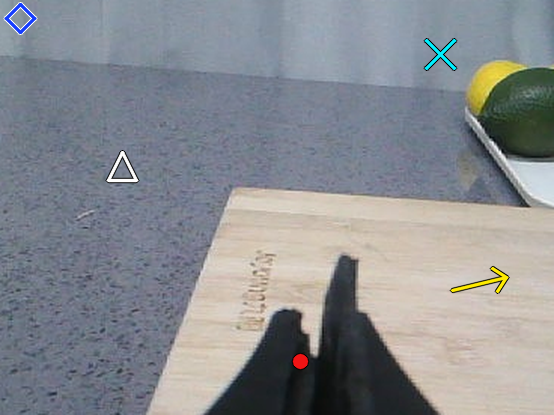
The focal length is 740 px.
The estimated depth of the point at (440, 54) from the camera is 30.2 inches.
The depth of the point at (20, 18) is 30.4 inches.
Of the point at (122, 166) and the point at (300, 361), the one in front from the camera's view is the point at (300, 361).
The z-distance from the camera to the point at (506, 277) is 13.0 inches.
